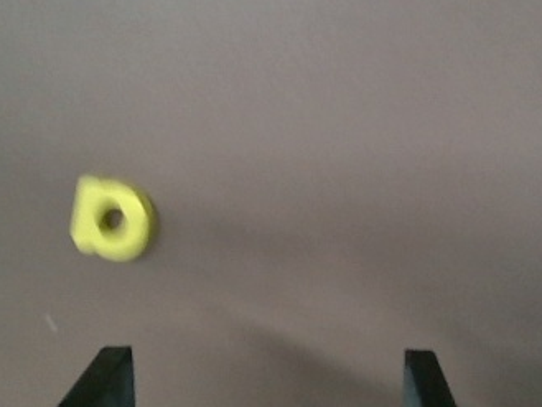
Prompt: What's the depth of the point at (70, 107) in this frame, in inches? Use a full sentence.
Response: From where the picture was taken, the point at (70, 107) is about 8.8 in away.

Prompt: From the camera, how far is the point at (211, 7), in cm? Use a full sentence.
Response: The distance from the camera to the point at (211, 7) is 20.9 cm.

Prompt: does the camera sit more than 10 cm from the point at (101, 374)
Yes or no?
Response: Yes

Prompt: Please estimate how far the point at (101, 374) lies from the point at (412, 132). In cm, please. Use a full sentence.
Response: The distance of the point at (101, 374) from the point at (412, 132) is about 11.9 cm.

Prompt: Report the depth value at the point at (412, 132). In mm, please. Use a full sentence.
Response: From the viewpoint of this photo, the point at (412, 132) is 205 mm away.

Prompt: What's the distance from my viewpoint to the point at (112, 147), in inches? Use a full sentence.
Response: From where the picture was taken, the point at (112, 147) is about 8.8 in away.

